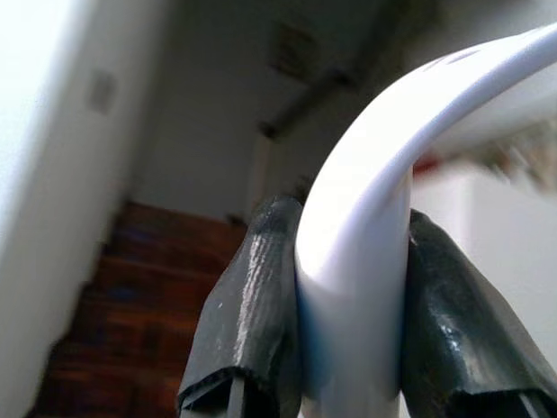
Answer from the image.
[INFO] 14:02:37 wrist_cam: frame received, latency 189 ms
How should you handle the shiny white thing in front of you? Keep a firm, even grip on both sides, since its smooth surface could slip.
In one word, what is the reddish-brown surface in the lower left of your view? Floor
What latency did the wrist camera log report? 189 ms
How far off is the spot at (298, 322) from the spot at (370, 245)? 1.9 centimetres
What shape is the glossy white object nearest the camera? It is a smooth, rounded form that curves over like an arch.
